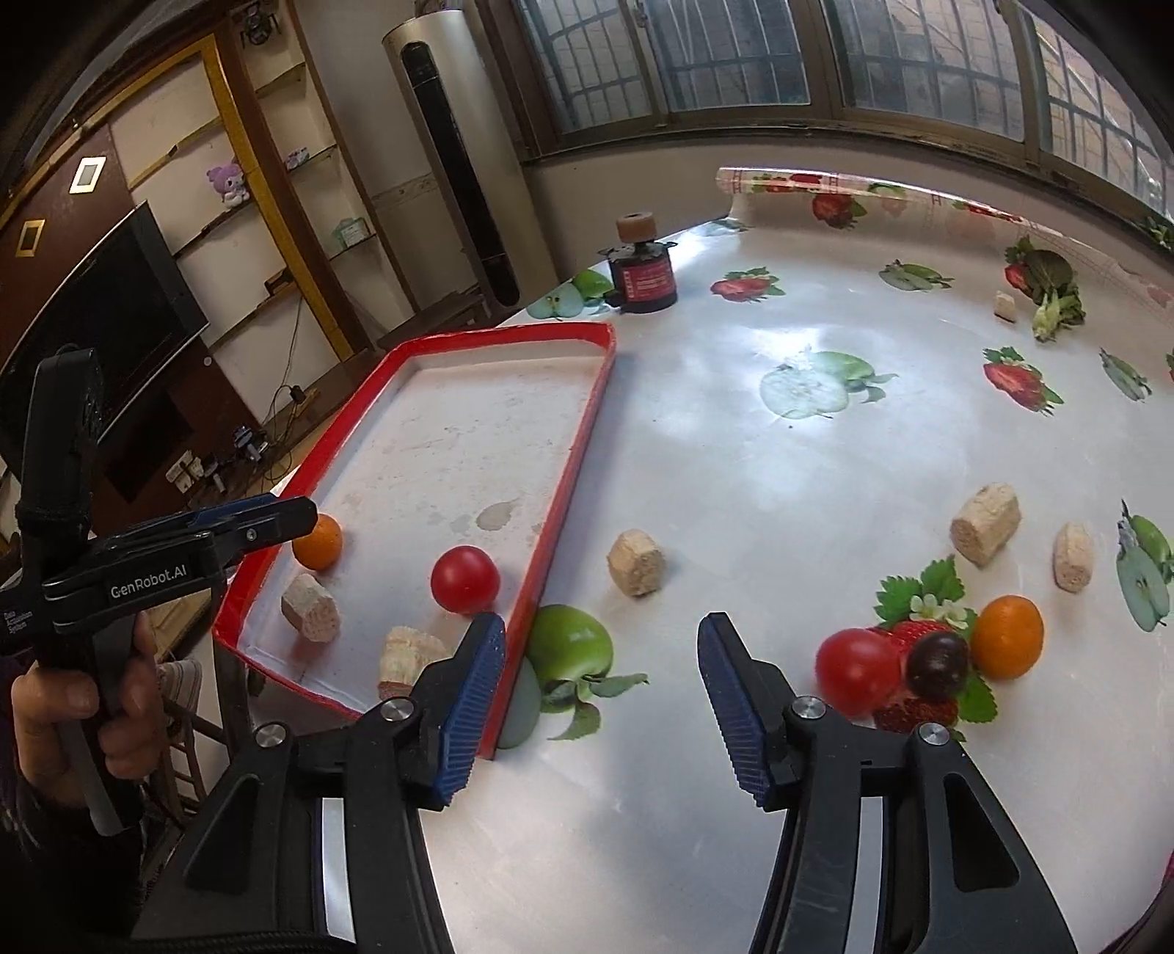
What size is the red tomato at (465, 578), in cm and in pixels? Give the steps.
Physical size ≈ 3.2 cm
Edges: (455, 612), (476, 548)
Apparent size = √((476 - 455)² + (612 - 548)²) = 67 px
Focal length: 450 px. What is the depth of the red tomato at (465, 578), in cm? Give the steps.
Distance from the camera = focal length × physical size / apparent size = 450 × 3.2 / 67 = 21.5 cm
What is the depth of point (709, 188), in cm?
125.0
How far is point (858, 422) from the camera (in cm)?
23.7
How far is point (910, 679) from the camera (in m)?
0.132
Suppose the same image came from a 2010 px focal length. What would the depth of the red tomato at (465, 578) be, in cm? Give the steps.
Distance from the camera = focal length × physical size / apparent size = 2010 × 3.2 / 67 = 96.0 cm
